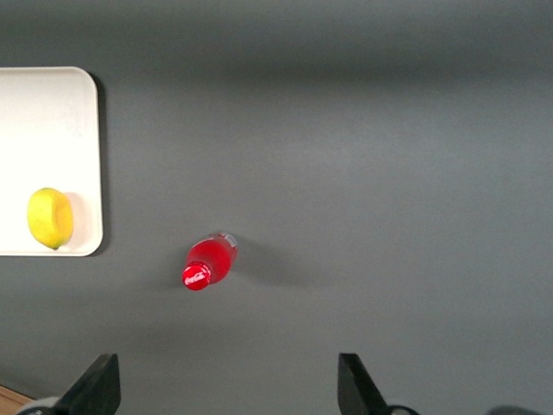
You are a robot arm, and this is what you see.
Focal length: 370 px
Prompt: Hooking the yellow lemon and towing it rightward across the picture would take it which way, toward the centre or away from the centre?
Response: Toward the centre.

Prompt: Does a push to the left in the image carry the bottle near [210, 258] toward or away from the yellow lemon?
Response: Toward.

